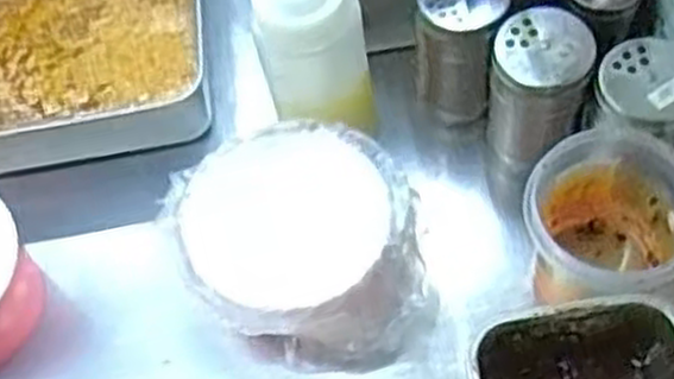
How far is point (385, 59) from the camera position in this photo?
2.340 ft

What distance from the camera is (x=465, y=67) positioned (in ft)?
2.042

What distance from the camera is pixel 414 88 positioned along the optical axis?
0.721 metres

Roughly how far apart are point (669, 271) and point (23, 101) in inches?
18.34

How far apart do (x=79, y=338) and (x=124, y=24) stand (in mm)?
242

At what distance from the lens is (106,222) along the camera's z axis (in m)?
0.661

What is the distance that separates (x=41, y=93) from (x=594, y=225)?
0.407 metres

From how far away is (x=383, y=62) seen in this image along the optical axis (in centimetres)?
71.3

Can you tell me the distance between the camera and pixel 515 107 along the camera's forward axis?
2.008 feet

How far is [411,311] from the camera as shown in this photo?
565 mm

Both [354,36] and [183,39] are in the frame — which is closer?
[354,36]

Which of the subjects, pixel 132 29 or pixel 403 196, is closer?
pixel 403 196

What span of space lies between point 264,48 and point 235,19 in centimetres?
20.8

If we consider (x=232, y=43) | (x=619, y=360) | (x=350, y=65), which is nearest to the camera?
(x=619, y=360)

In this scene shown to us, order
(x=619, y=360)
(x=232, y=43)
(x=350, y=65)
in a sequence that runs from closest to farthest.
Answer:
1. (x=619, y=360)
2. (x=350, y=65)
3. (x=232, y=43)

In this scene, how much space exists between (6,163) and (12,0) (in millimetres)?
157

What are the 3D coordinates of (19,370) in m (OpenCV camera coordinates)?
(-0.209, 0.120, 0.635)

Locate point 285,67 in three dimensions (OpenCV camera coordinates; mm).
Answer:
(-30, -72, 558)

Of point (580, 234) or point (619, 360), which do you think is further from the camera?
point (580, 234)

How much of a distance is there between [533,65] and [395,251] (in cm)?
14.7

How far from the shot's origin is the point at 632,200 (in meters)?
0.594

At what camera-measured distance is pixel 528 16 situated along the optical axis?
581 millimetres

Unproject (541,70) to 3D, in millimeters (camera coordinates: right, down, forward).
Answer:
(126, -73, 576)
